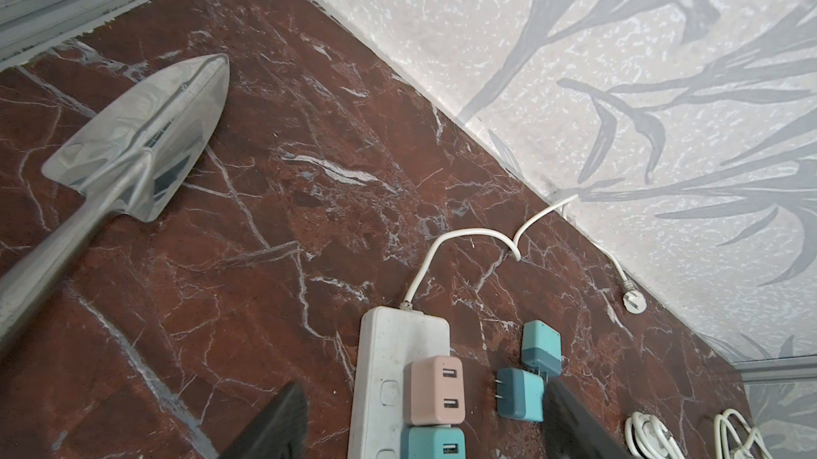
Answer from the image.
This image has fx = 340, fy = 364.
Input: Tell me the gap between the fingertips and the metal trowel at <141, 143>.
A. 130 mm
B. 577 mm
C. 274 mm
Output: C
